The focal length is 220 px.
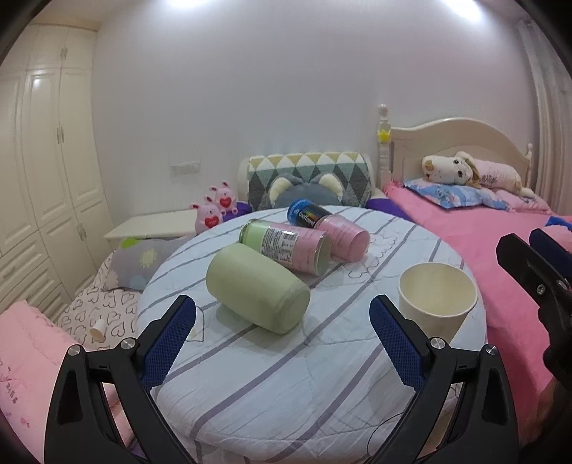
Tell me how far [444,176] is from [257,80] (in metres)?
1.213

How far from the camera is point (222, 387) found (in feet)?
0.530

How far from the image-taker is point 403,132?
1073mm

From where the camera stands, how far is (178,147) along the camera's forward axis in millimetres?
1299

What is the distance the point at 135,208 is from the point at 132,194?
123 millimetres

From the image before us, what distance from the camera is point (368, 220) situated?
0.465m

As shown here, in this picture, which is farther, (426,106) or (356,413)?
(426,106)

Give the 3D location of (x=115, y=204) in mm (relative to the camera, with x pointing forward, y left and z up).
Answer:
(1543, 1475, 270)

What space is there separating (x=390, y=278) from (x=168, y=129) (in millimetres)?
1543

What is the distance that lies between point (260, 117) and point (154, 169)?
0.857 metres

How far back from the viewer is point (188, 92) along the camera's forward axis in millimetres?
1119

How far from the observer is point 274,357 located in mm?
194

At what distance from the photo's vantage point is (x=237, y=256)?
0.242 meters

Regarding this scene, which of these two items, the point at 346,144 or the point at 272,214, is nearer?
the point at 272,214

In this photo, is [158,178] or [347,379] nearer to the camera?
[347,379]

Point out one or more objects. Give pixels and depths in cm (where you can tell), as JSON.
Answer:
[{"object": "counter", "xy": [286, 384], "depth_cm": 16.3}, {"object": "green-and-pink labelled can", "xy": [286, 246], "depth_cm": 30.3}, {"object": "blue-capped pink can", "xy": [328, 228]}, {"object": "cream paper cup", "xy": [435, 299], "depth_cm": 16.1}, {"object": "round table", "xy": [321, 384], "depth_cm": 16.0}, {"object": "pale green cylinder", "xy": [258, 289], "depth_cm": 20.7}]

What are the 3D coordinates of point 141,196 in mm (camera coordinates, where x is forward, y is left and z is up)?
(1491, 1114, 308)

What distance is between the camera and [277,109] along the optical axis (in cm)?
115.0
